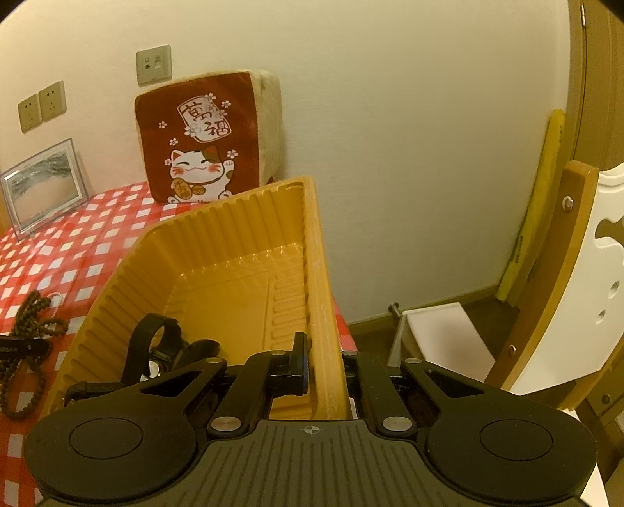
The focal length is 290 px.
**Question:** If you measured from the camera, would the point at x=257, y=387 or the point at x=367, y=346 be closer? Answer in JSON.
**Answer:** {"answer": "point at x=257, y=387"}

**Question:** Camera-wise, the point at x=147, y=176 or the point at x=317, y=348, which is closer? Answer in JSON.
**Answer:** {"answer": "point at x=317, y=348"}

**Question:** Camera distance of the point at x=232, y=31 (millimeters)? A rough figure will do. Answer in JSON.
**Answer:** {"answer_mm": 472}

**Question:** what is distance of the point at x=428, y=270 to the camera
Use millimeters. A rough figure will do. Answer in JSON.
**Answer:** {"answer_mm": 1107}

**Question:** how far away is the point at x=165, y=197 from the camera in this shot
Use millimeters. A rough figure will do. Answer in JSON.
**Answer:** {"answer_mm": 486}

